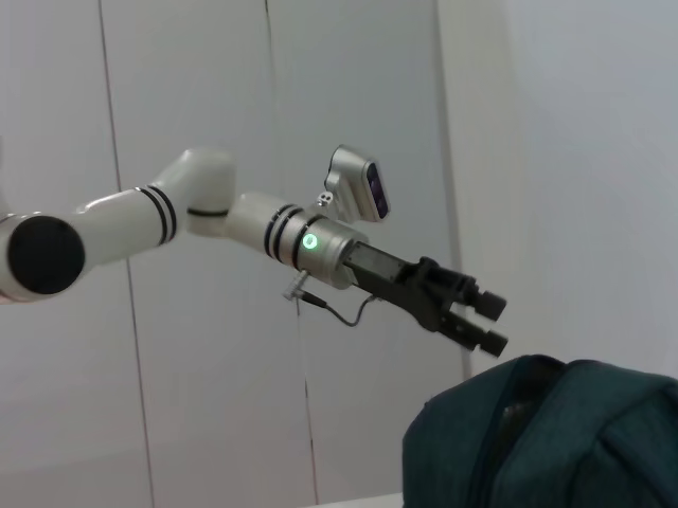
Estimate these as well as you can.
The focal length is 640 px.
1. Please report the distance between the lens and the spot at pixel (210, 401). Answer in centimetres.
148.2 centimetres
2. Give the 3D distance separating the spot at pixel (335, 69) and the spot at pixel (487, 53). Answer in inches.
18.1 inches
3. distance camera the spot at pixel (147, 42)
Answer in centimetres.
148.2 centimetres
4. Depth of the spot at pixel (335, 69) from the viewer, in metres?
1.465 metres
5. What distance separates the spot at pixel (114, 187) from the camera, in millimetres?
1480 millimetres
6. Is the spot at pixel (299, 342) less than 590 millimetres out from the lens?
no
